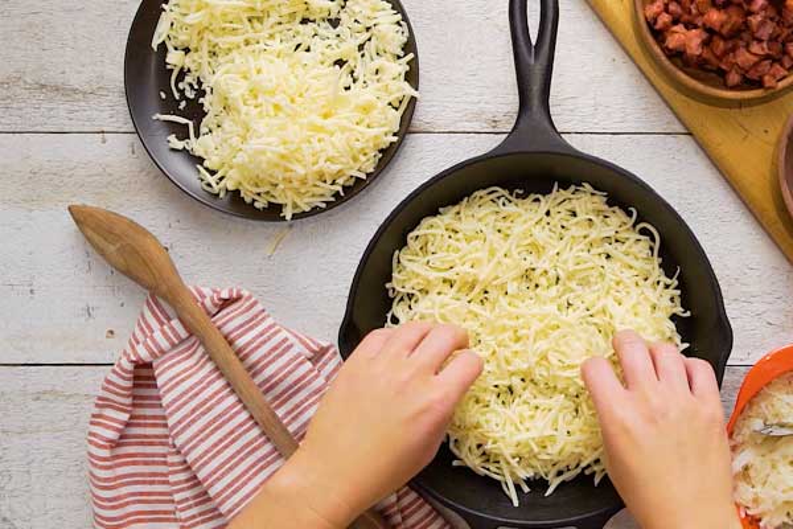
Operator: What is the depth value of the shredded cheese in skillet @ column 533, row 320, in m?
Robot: around 1.018 meters
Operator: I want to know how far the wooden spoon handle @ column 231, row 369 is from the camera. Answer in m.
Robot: around 1.075 meters
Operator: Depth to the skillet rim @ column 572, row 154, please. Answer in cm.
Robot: around 101.8 centimeters
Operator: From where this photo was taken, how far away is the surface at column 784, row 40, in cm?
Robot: around 104.2 centimeters
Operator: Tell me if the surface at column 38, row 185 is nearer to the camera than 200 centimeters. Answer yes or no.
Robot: yes
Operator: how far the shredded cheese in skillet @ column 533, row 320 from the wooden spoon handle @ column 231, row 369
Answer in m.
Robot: around 0.230 meters
